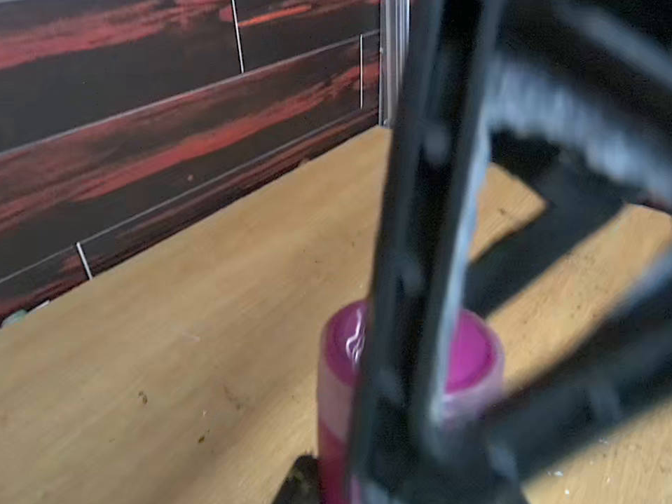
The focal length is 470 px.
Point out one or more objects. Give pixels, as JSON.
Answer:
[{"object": "jar", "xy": [339, 420]}]

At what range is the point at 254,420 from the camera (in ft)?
1.241

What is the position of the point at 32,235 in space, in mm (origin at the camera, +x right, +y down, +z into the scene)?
(-281, -18, 480)

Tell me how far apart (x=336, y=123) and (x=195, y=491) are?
52.3 centimetres

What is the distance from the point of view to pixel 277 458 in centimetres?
35.4

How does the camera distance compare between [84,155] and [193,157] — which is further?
[193,157]

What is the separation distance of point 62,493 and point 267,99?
43.7 cm

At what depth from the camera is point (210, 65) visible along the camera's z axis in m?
0.536

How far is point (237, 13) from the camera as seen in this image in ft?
1.749

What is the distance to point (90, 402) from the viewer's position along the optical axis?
408mm

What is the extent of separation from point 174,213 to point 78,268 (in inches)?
4.37

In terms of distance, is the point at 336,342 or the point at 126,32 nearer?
the point at 336,342

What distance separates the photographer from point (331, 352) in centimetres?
8.2

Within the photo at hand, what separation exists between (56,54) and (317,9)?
323mm

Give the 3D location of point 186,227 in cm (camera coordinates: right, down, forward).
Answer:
(-17.7, -3.1, 60.1)

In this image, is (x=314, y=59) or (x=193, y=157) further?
(x=314, y=59)

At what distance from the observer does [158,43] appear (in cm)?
48.5

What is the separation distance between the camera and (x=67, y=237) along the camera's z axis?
1.651 ft
